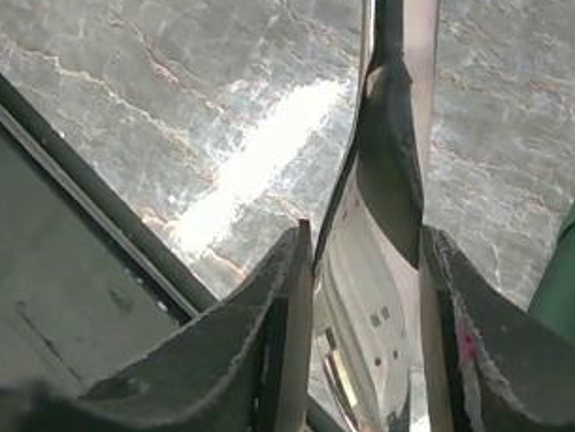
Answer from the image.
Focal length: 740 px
Question: Pixel x=545, y=82 farther than pixel x=223, y=323 by?
Options: 43.0 cm | 21.1 cm
Answer: 21.1 cm

Question: I need to know: is pixel x=157, y=51 nearer the camera than pixel x=526, y=61 is?
Options: No | Yes
Answer: No

Question: Could you tell me how far apart pixel x=157, y=51 and pixel x=259, y=74 really are?
Options: 1.8 cm | 5.5 cm | 3.2 cm
Answer: 5.5 cm

Question: Say whether pixel x=259, y=74 sits closer to the lens than pixel x=474, y=368 does.
Options: No | Yes
Answer: No

Question: How far is pixel x=357, y=246 from where the picture was taken?
Options: 14.2 cm | 8.9 cm
Answer: 14.2 cm

